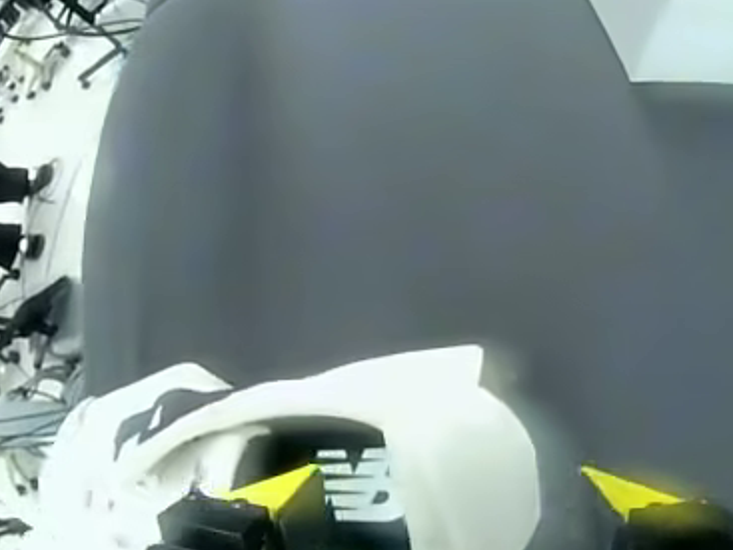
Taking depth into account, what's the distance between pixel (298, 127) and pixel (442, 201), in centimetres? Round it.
~10 cm
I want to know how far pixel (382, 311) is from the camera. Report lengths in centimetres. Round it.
~20 cm
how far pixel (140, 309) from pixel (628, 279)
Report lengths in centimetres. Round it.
~28 cm
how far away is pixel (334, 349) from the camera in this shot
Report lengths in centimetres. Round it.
~20 cm
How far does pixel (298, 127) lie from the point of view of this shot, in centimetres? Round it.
~24 cm
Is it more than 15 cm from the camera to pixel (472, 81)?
Yes
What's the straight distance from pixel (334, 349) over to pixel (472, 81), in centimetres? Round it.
~16 cm
